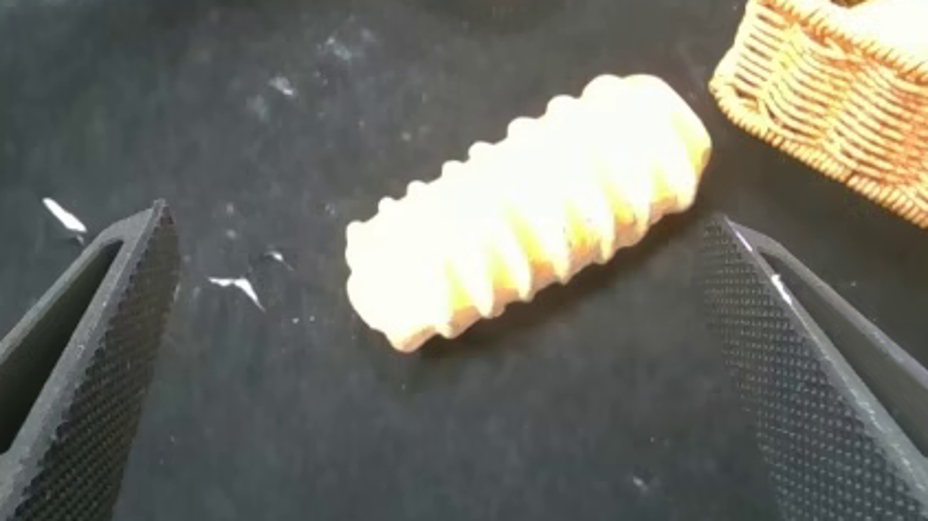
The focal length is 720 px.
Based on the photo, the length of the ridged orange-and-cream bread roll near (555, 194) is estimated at 5.7 inches.
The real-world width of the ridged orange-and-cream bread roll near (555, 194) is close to 2.4 inches.
